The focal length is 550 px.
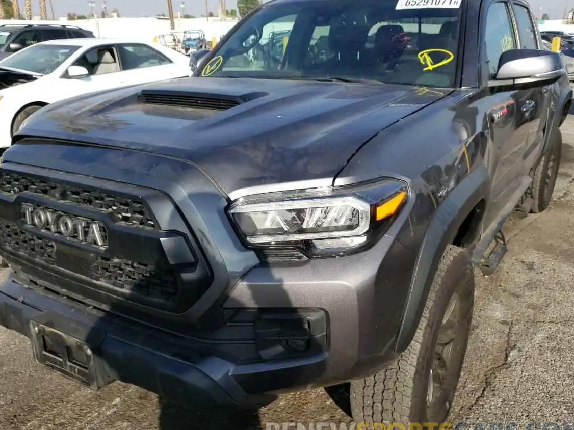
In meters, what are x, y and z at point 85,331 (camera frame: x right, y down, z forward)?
(-0.73, 0.43, 1.99)

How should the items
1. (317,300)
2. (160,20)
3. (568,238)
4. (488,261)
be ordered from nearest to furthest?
(317,300), (488,261), (568,238), (160,20)

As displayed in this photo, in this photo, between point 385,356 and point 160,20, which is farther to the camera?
point 160,20

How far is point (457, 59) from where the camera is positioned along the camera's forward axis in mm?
2857

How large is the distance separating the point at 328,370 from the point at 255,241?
0.49m

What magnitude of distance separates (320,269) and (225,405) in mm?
550

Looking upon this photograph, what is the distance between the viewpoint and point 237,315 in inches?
69.9

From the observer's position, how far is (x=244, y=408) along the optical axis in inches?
78.1

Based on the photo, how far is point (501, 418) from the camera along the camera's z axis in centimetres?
253

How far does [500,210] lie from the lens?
345 centimetres

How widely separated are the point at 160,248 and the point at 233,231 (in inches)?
9.3

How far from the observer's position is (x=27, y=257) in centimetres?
221

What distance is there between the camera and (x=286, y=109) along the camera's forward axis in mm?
2282

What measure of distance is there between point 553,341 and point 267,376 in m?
2.11

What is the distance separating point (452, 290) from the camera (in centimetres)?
220

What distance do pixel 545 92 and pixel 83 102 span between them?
312cm

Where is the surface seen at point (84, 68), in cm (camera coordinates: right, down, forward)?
(-296, -215, 802)

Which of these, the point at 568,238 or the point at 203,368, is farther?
the point at 568,238

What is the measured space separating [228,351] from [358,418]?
0.74m

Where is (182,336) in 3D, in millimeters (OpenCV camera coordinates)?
(-356, 413, 1881)

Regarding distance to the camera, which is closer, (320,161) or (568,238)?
(320,161)

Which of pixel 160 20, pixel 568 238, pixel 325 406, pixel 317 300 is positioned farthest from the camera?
pixel 160 20

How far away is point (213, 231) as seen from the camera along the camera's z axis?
1.73 meters
